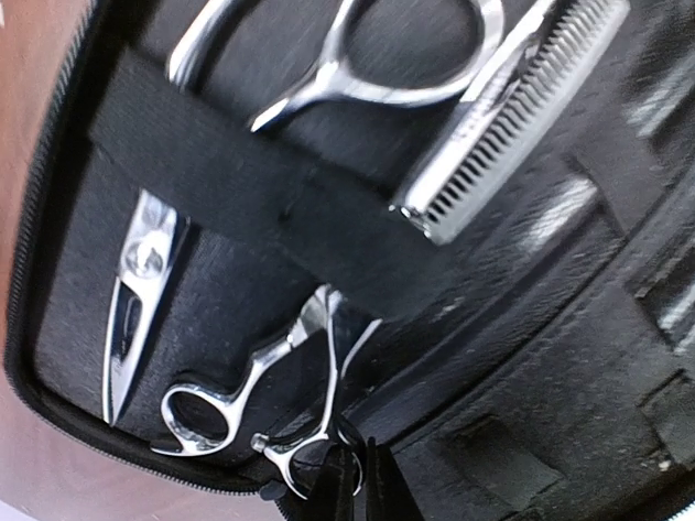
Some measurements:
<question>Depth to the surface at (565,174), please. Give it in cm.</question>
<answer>I'd say 6.7cm.</answer>
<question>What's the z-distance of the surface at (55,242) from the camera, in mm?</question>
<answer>Approximately 78mm.</answer>
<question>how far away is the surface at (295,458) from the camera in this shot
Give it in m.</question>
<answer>0.098m from the camera.</answer>
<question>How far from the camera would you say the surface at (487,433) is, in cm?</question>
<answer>Approximately 9.8cm.</answer>
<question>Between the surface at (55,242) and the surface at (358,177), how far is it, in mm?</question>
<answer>My estimate is 81mm.</answer>
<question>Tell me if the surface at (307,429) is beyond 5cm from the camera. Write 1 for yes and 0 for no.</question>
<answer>1</answer>
